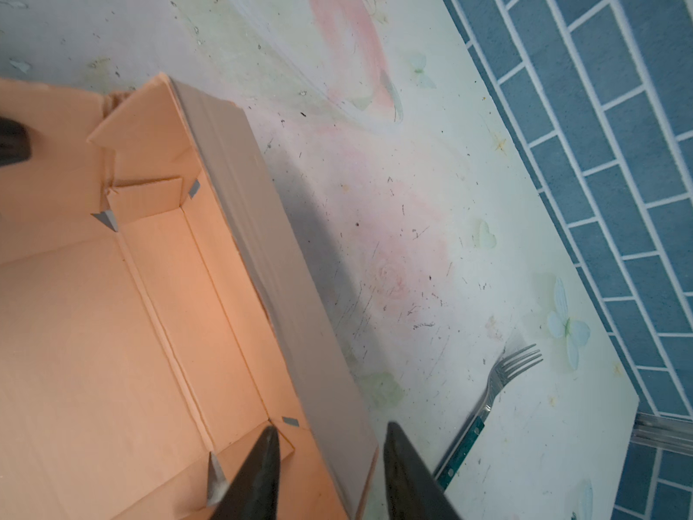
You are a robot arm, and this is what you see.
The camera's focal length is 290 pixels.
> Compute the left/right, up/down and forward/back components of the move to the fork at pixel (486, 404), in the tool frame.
It's 16.6 centimeters right, 16.3 centimeters down and 15.1 centimeters forward in the gripper's frame.
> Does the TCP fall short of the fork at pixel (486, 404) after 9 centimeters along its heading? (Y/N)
Y
